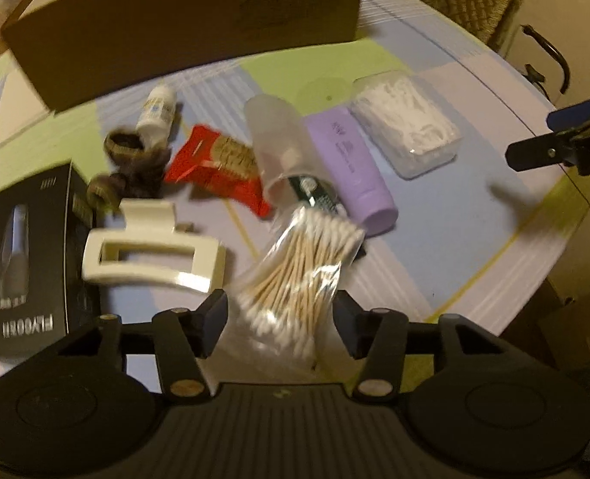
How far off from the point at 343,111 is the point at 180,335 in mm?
220

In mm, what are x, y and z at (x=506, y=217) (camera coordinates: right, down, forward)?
(168, -15, 215)

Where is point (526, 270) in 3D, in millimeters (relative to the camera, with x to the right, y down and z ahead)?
(176, 26, 198)

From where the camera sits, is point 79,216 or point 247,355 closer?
point 247,355

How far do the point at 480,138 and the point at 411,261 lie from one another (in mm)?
147

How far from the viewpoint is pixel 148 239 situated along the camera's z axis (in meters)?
0.170

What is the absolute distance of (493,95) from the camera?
0.894 ft

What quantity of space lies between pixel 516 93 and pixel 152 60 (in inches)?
15.48

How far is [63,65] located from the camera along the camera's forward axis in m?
0.206

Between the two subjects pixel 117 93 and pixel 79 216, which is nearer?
pixel 79 216

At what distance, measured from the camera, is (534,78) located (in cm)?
48.7

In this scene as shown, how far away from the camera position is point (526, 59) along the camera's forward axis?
489mm

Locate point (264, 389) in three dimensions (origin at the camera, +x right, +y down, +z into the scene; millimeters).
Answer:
(-6, 32, 63)

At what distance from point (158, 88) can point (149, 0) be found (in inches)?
3.15

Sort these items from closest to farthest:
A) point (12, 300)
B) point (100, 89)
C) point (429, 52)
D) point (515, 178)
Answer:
point (12, 300) → point (515, 178) → point (100, 89) → point (429, 52)

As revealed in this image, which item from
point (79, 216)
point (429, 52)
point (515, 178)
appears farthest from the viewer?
point (429, 52)

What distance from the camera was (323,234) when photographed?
16.1cm

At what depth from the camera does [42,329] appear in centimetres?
12.8

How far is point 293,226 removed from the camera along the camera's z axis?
162 mm

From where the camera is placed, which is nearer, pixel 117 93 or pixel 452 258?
pixel 452 258

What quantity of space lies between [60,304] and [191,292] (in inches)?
3.15

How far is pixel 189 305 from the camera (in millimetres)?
183

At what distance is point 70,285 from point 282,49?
0.283 m
